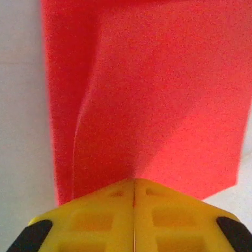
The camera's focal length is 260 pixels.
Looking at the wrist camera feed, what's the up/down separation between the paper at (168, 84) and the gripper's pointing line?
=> 3.7 cm up
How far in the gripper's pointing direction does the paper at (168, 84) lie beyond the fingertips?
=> 1.3 cm
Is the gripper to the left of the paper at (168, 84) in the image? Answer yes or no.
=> Yes
